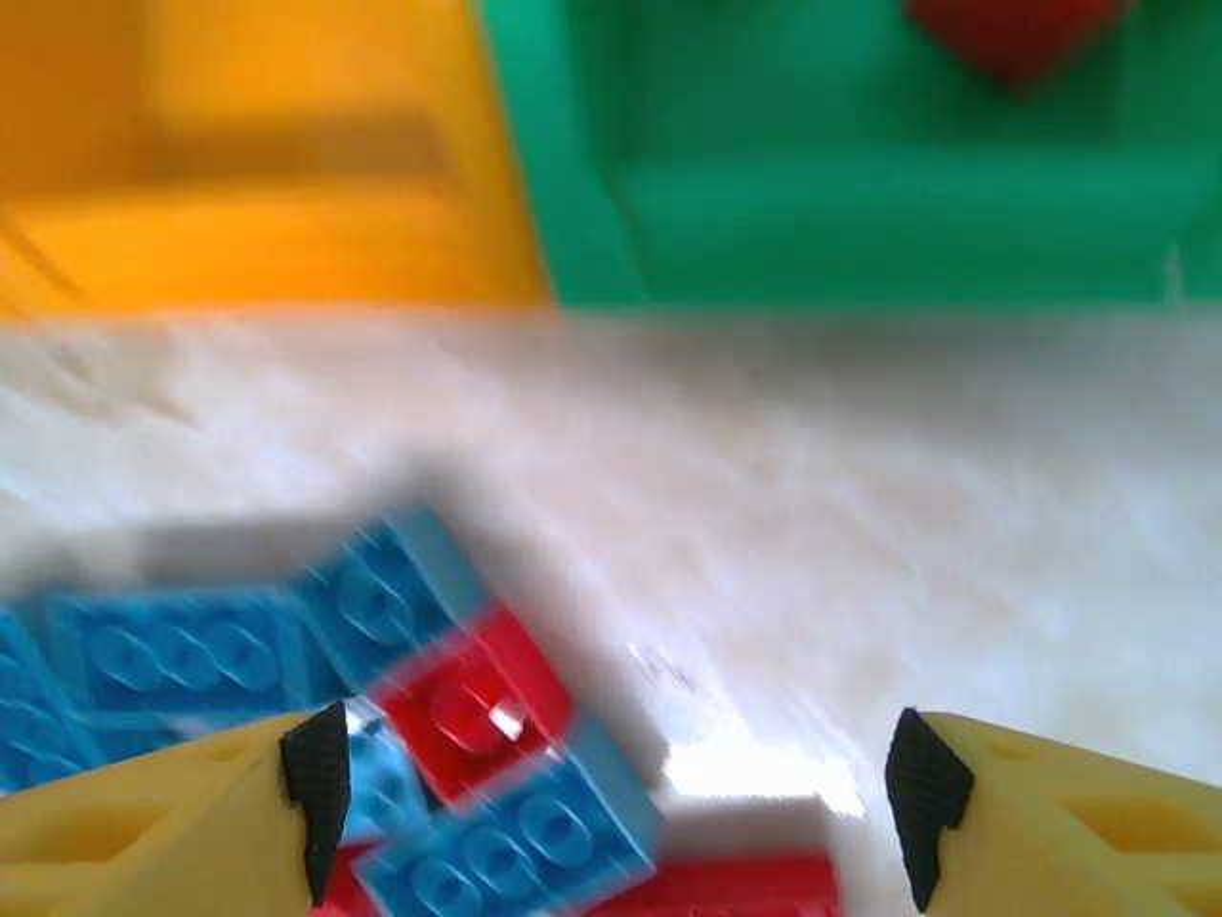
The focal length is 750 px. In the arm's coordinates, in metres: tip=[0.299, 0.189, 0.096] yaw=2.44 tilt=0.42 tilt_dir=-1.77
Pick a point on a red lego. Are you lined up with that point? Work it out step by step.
Red lego: at (1014, 31)
Going straight down, the gripper lands at: (691, 586)
Gap right in the image ≈ 0.061 m
Gap up in the image ≈ 0.109 m
Image right, in the arm's axes = (cos(yaw), sin(yaw)) = (cos(2.44), sin(2.44)) = (-0.764, 0.645)
Image up, in the arm's axes = (-sin(yaw), cos(yaw)) = (-0.645, -0.764)
Move = gap right × image right + gap up × image up = 0.061 × (-0.764, 0.645) + 0.109 × (-0.645, -0.764) = (-0.117, -0.044) m
Target = tip + move = (0.299, 0.189) + (-0.117, -0.044) = (0.182, 0.145) m
Length of the move = √((-0.117)² + (-0.044)²) = 0.125 m
Lined up (within 0.02 m)? 0.125 ≥ 0.02, so no
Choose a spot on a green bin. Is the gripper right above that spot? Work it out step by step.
Green bin: at (860, 211)
Going straight down, the gripper lands at: (691, 586)
Gap right in the image ≈ 0.032 m
Gap up in the image ≈ 0.074 m
Image right, in the arm's axes = (cos(yaw), sin(yaw)) = (cos(2.44), sin(2.44)) = (-0.764, 0.645)
Image up, in the arm's axes = (-sin(yaw), cos(yaw)) = (-0.645, -0.764)
Move = gap right × image right + gap up × image up = 0.032 × (-0.764, 0.645) + 0.074 × (-0.645, -0.764) = (-0.072, -0.036) m
Target = tip + move = (0.299, 0.189) + (-0.072, -0.036) = (0.227, 0.153) m
Length of the move = √((-0.072)² + (-0.036)²) = 0.080 m
Lined up (within 0.02 m)? 0.080 ≥ 0.02, so no
